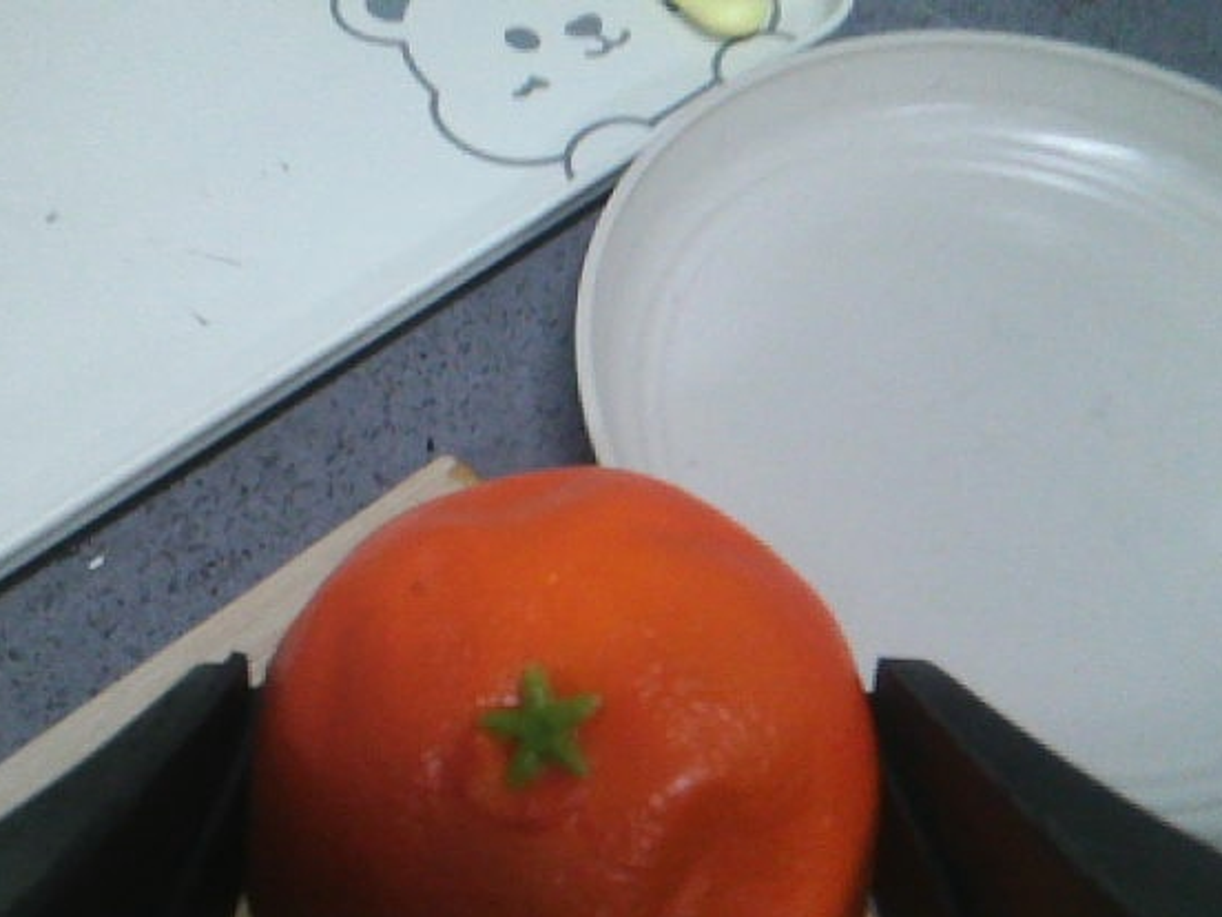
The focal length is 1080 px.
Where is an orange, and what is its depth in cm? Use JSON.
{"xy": [563, 820], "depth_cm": 8.5}
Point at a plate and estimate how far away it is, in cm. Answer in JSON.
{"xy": [926, 289], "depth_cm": 25.8}
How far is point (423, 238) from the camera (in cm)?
25.9
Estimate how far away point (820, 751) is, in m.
0.10
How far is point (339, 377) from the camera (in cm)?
23.9
